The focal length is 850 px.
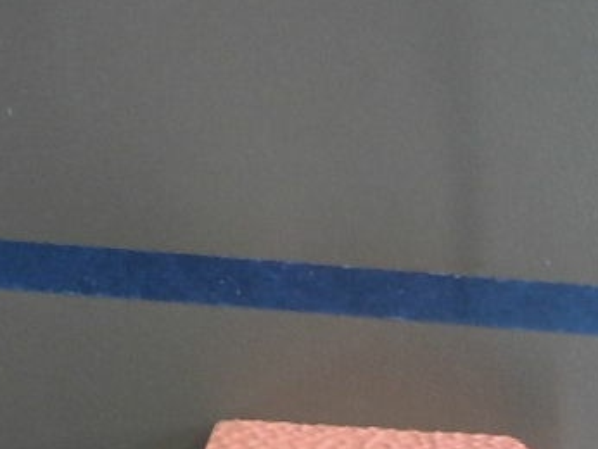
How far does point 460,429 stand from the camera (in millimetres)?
164

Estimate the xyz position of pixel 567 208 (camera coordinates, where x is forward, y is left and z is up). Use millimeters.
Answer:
(163, -53, 3)

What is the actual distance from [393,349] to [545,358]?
0.098 feet

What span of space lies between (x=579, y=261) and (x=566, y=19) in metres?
0.048

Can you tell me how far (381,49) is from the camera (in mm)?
166

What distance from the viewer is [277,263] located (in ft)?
0.546

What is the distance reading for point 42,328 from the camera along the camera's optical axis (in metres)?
0.168

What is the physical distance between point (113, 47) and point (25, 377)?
0.066m

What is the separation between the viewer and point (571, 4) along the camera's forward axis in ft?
0.538

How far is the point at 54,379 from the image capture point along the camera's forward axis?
0.168 metres

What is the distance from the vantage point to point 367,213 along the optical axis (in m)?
0.166

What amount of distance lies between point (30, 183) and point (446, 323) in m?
0.086

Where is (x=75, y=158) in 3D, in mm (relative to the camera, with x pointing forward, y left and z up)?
(169, 43, 13)

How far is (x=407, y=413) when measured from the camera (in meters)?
0.164

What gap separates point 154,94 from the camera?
16.9cm

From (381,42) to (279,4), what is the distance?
2.2 centimetres

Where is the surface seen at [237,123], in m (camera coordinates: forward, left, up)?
(0.167, 0.012, 0.020)

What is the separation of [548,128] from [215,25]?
0.227ft
